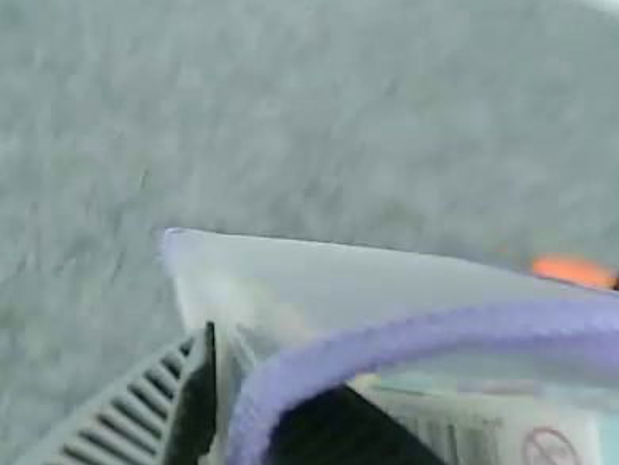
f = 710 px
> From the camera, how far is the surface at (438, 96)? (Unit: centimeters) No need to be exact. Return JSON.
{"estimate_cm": 40}
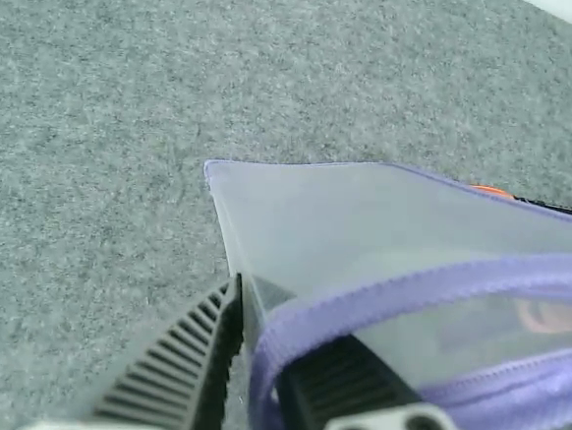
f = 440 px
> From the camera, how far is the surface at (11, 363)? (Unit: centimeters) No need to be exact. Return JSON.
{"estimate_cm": 23}
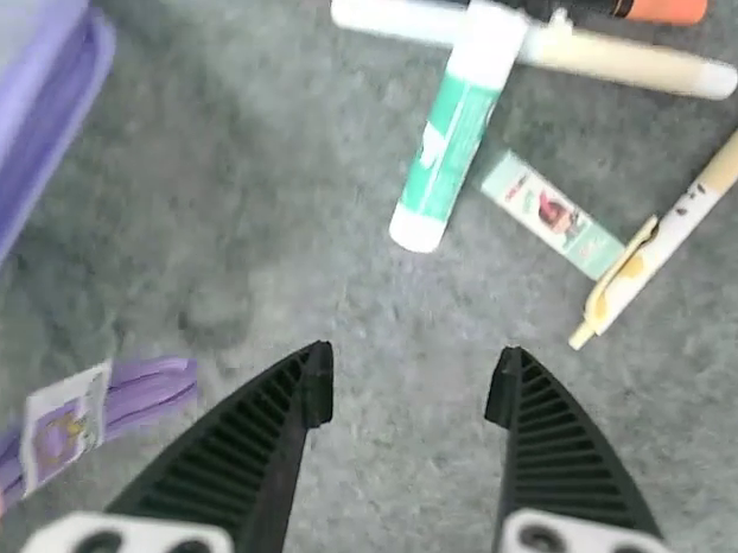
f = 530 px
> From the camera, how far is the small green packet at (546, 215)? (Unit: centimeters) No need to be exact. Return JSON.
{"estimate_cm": 20}
